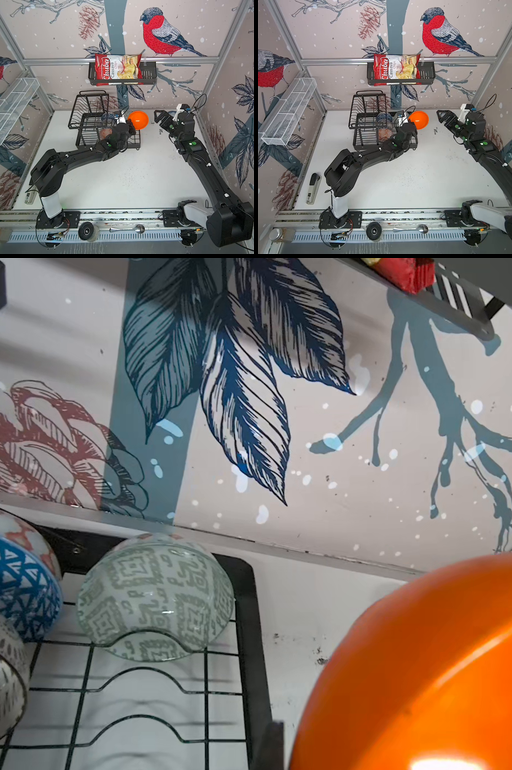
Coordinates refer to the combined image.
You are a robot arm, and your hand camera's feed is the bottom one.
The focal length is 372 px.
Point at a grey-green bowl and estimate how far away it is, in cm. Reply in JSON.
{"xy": [157, 597], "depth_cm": 34.8}
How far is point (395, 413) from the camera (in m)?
0.46
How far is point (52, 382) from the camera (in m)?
0.37
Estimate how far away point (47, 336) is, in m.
0.35
